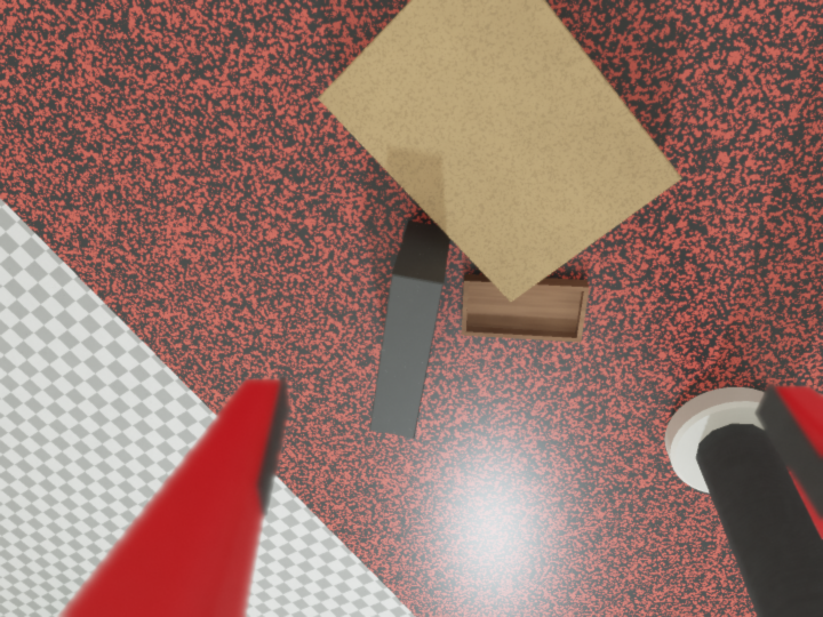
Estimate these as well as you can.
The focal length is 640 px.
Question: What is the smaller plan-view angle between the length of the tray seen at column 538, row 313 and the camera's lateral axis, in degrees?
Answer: 0

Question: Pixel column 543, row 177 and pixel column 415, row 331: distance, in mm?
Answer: 114

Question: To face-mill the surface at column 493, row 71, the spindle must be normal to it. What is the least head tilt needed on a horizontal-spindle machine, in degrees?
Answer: 90

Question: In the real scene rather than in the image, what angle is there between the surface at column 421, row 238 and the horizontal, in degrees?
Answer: 90

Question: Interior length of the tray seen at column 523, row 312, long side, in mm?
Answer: 78

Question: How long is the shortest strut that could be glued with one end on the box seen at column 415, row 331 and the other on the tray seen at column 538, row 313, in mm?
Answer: 15

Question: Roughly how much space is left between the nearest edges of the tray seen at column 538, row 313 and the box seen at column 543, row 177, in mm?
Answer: 3

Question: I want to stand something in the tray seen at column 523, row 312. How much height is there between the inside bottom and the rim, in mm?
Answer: 8

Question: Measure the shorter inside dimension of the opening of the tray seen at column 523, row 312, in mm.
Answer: 37

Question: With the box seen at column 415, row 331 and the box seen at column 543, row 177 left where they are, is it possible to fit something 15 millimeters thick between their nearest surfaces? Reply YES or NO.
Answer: NO.

